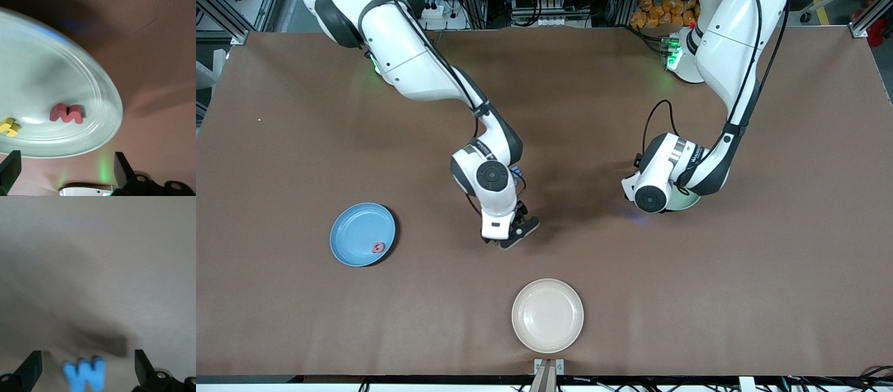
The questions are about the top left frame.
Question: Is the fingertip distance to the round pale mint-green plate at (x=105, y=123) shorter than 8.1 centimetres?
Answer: Yes.

